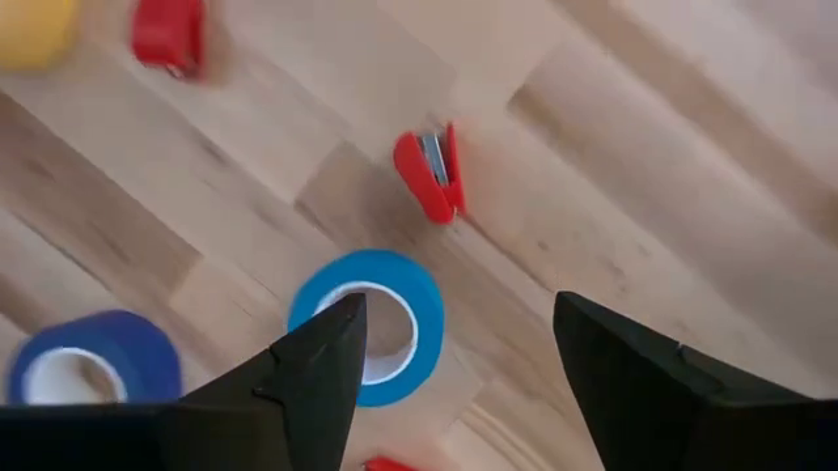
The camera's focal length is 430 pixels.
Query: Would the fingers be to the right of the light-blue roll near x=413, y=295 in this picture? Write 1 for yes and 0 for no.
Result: 1
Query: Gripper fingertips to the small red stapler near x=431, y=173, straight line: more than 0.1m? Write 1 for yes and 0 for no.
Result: 0
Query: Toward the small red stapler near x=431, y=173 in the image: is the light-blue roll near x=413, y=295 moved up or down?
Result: up
